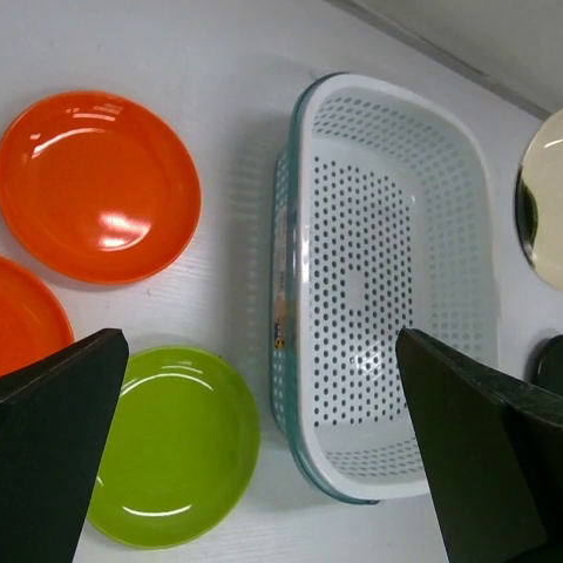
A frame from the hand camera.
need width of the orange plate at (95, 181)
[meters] 0.149 meters
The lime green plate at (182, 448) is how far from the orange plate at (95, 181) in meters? 0.221 meters
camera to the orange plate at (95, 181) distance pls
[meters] 0.354 meters
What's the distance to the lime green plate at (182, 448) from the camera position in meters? 0.365 meters
